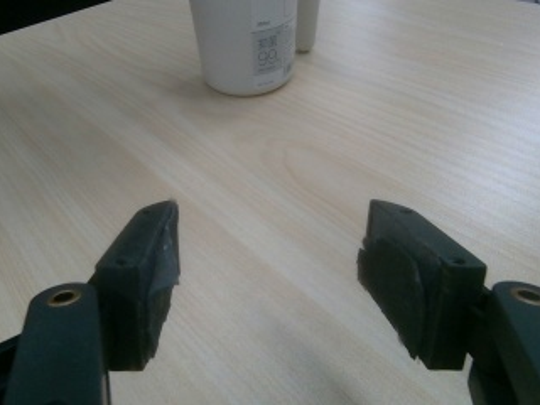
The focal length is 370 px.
additional distance pixel (432,27) beyond pixel (365,93) ... 8 cm
closest between pixel (210,351) and the cup located at (245,43) ... pixel (210,351)
depth of pixel (377,373) ... 13 cm
pixel (36,164) range from camera ... 21 cm
pixel (409,134) observed depth ... 23 cm
true distance pixel (36,164) to the cup located at (245,43) ... 15 cm
estimated 3D distance, pixel (210,351) to pixel (377,373) ... 6 cm
